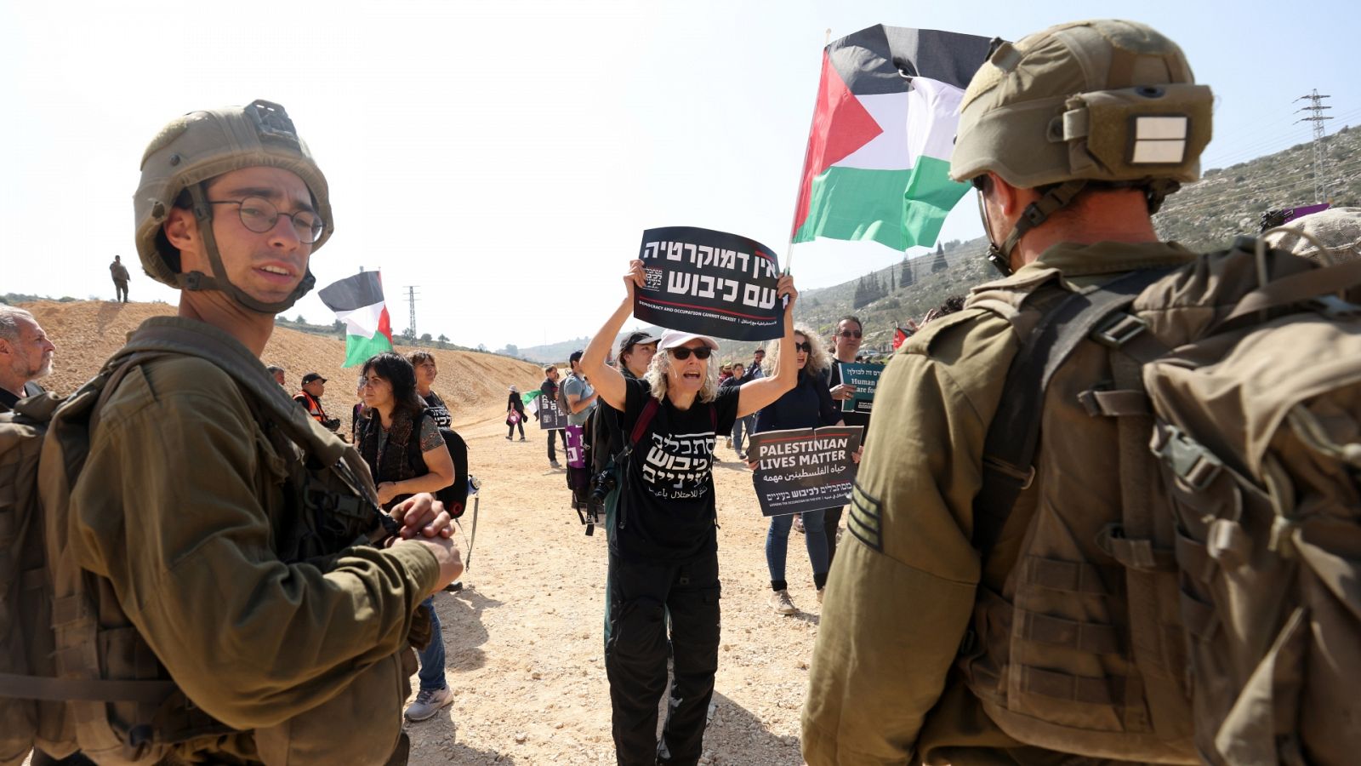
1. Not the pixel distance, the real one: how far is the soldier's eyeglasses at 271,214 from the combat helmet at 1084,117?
Around 92.8 centimetres.
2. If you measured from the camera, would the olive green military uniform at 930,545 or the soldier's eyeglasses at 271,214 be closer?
The olive green military uniform.
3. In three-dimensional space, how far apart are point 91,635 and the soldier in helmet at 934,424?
Around 87.1 centimetres.
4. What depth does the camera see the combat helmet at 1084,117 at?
Around 80.8 centimetres.
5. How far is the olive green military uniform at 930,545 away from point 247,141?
Around 92.1 centimetres.
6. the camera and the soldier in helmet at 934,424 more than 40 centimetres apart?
Yes.
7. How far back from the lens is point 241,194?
Around 97.8 centimetres.
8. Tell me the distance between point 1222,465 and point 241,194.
Around 105.4 centimetres.
